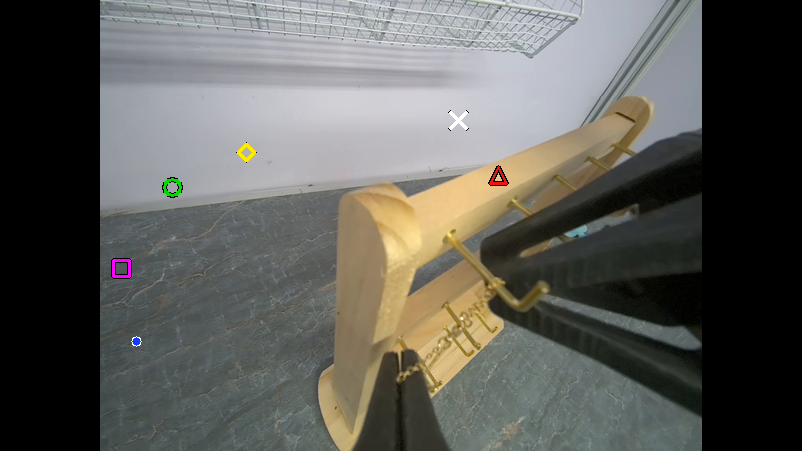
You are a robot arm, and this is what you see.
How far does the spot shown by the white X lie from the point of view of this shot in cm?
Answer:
53.5cm.
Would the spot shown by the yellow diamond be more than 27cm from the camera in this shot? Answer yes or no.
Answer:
Yes.
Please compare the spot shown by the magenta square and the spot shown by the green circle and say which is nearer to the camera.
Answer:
The spot shown by the magenta square.
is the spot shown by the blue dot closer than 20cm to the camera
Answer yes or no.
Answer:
No.
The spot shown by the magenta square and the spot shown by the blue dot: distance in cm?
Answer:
10.8cm.
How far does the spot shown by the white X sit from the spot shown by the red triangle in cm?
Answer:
47.5cm.
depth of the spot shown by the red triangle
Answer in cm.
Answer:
10.7cm.
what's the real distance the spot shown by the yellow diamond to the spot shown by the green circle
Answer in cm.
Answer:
13.2cm.
